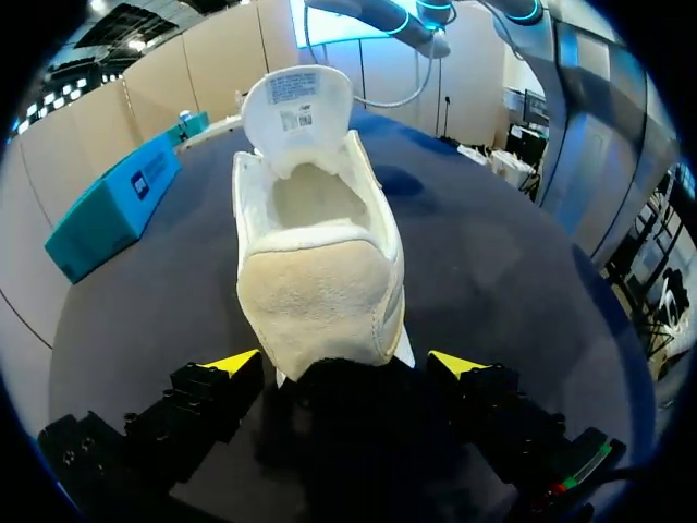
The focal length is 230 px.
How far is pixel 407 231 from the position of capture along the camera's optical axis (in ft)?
0.773

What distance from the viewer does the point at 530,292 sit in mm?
170

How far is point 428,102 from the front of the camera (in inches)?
69.37

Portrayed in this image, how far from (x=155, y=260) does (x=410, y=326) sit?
1.107ft

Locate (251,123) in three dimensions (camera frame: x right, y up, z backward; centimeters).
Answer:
(-6.3, 9.5, -12.1)

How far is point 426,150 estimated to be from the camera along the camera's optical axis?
0.387 meters

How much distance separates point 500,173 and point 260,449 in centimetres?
246.8

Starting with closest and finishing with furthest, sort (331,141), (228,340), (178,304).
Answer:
(331,141) → (228,340) → (178,304)

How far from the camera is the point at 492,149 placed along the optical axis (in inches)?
79.58

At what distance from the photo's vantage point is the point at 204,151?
59.0 centimetres

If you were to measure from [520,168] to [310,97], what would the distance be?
87.95 inches

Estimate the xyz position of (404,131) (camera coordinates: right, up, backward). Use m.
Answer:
(0.140, 0.327, -0.475)

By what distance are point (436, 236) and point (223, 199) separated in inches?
12.54

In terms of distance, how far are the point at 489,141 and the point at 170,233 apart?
3.017 metres

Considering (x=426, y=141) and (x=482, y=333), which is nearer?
(x=482, y=333)

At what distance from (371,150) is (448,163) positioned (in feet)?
0.471

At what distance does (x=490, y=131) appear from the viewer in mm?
1947

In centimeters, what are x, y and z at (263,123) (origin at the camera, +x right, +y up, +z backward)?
(-5.6, 9.6, -12.6)

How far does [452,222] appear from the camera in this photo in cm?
24.1

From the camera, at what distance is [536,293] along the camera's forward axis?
16.8 cm

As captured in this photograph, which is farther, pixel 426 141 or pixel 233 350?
pixel 426 141

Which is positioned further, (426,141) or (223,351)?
(426,141)

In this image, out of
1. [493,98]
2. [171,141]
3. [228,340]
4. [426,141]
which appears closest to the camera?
[228,340]
